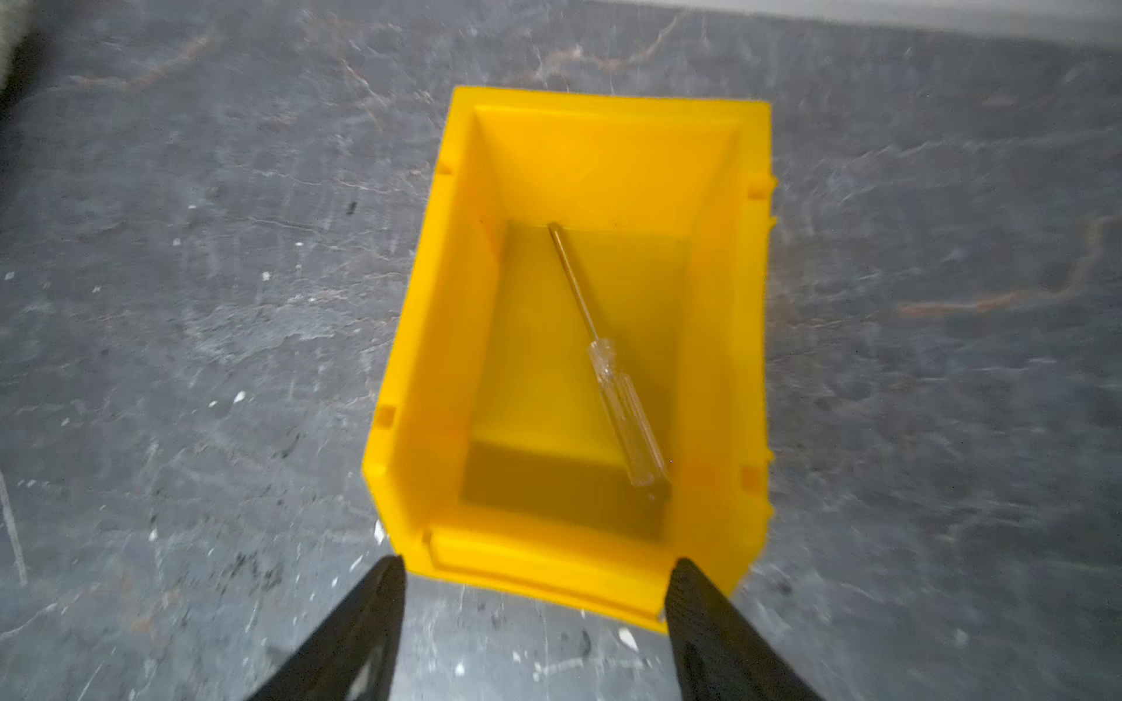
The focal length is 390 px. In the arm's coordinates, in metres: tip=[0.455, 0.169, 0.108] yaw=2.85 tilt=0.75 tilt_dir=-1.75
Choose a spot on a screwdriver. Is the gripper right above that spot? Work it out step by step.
Screwdriver: at (606, 357)
Where the gripper would land: (565, 541)
Offset right in the picture ≈ 0.018 m
Offset up in the picture ≈ 0.075 m
Picture right, in the arm's axes = (cos(yaw), sin(yaw)) = (cos(2.85), sin(2.85)) = (-0.958, 0.287)
Picture up, in the arm's axes = (-sin(yaw), cos(yaw)) = (-0.287, -0.958)
Move = offset right · picture right + offset up · picture up = 0.018 · (-0.958, 0.287) + 0.075 · (-0.287, -0.958) = (-0.039, -0.067) m
New position = tip + move = (0.455, 0.169) + (-0.039, -0.067) = (0.416, 0.102) m
Distance to move = √((-0.039)² + (-0.067)²) = 0.078 m
Lined up (within 0.02 m)? 0.078 ≥ 0.02, so no
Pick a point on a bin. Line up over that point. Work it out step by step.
Bin: at (723, 305)
Where the gripper would land: (565, 541)
Offset right in the picture ≈ 0.055 m
Offset up in the picture ≈ 0.074 m
Picture right, in the arm's axes = (cos(yaw), sin(yaw)) = (cos(2.85), sin(2.85)) = (-0.958, 0.287)
Picture up, in the arm's axes = (-sin(yaw), cos(yaw)) = (-0.287, -0.958)
Move = offset right · picture right + offset up · picture up = 0.055 · (-0.958, 0.287) + 0.074 · (-0.287, -0.958) = (-0.074, -0.055) m
New position = tip + move = (0.455, 0.169) + (-0.074, -0.055) = (0.381, 0.114) m
Distance to move = √((-0.074)² + (-0.055)²) = 0.092 m
Lined up to begin with (within 0.02 m)? 0.092 ≥ 0.02, so no
